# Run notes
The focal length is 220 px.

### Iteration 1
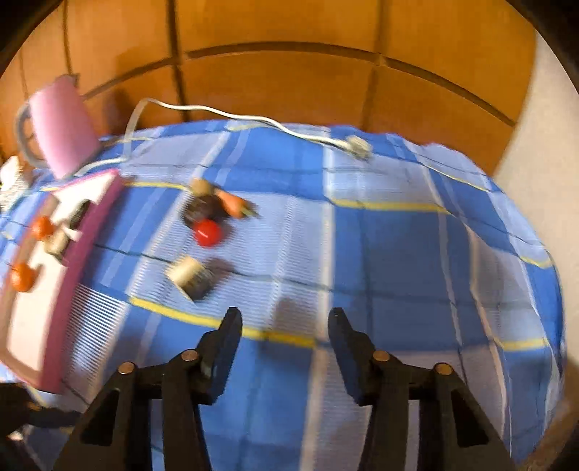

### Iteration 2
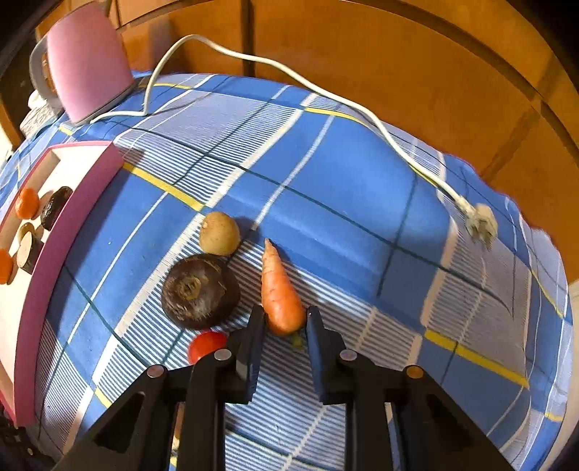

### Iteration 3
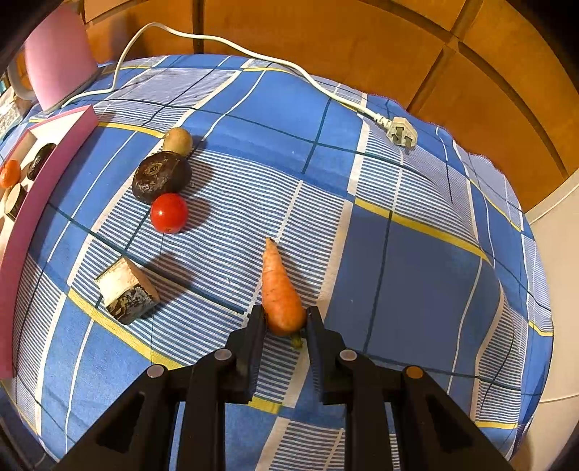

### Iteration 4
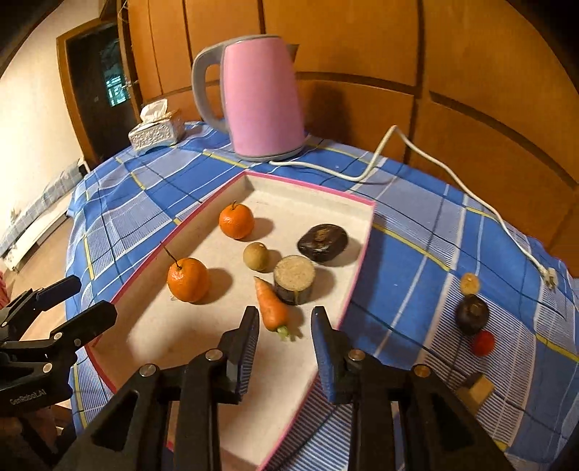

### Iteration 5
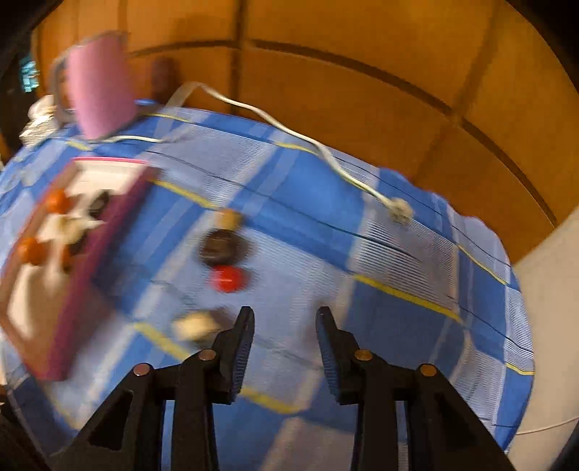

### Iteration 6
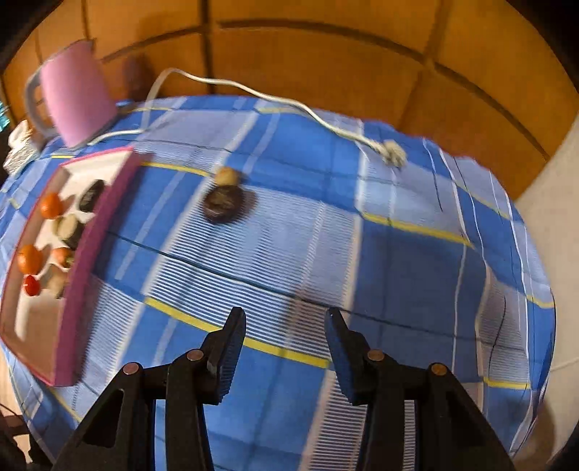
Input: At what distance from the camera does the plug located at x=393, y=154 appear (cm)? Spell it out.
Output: Twenty-six centimetres.
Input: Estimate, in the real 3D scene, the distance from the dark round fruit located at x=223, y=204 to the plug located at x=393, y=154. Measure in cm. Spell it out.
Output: Twenty-three centimetres.
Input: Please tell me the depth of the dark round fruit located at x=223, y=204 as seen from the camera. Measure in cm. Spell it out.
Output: Twenty centimetres.
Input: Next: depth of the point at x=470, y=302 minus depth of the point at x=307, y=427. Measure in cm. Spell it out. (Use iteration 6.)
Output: Five centimetres.
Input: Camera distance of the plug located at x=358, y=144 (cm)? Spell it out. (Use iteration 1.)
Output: Twenty-nine centimetres.
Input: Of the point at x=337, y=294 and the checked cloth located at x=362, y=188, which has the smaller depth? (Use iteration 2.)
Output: The point at x=337, y=294.
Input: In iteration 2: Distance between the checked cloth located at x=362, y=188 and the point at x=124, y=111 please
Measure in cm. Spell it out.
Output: Thirty-three centimetres.
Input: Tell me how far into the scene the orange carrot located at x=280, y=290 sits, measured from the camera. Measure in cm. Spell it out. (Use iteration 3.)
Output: Twelve centimetres.
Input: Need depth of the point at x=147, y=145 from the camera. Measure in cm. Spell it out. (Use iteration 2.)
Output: Eighteen centimetres.
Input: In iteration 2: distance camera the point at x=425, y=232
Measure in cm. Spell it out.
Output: Fourteen centimetres.
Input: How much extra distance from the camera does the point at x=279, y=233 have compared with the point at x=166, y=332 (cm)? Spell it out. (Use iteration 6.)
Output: Five centimetres.
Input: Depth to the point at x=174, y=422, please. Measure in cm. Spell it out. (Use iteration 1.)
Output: Four centimetres.
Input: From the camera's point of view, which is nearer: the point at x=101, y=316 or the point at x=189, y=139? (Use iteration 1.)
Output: The point at x=101, y=316.
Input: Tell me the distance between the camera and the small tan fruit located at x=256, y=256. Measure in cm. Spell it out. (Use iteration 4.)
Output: Twenty-one centimetres.
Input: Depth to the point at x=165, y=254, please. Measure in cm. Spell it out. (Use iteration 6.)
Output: Nineteen centimetres.
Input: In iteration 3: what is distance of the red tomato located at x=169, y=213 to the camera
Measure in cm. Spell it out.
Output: Twelve centimetres.
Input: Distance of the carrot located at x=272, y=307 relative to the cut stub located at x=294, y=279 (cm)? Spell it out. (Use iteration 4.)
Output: Three centimetres.
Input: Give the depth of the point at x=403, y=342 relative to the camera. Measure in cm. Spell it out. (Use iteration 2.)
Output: Twelve centimetres.
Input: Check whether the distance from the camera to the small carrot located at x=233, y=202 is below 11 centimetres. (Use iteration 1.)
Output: No.
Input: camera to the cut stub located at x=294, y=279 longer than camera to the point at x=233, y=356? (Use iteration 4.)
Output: Yes.
